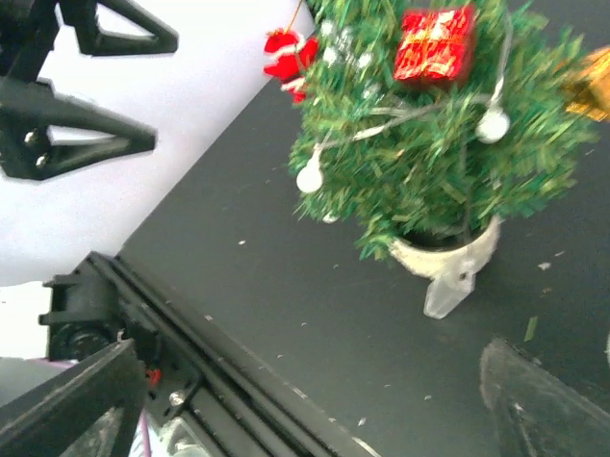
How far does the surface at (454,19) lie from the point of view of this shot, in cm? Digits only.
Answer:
17.5
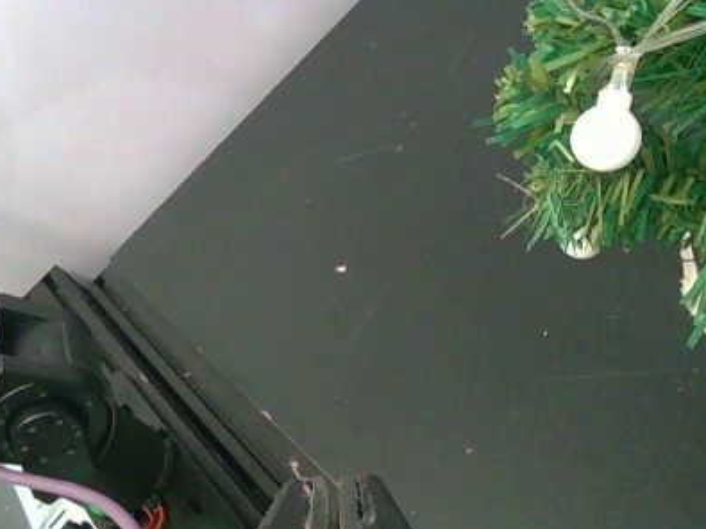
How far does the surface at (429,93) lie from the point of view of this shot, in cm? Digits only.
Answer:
57.0
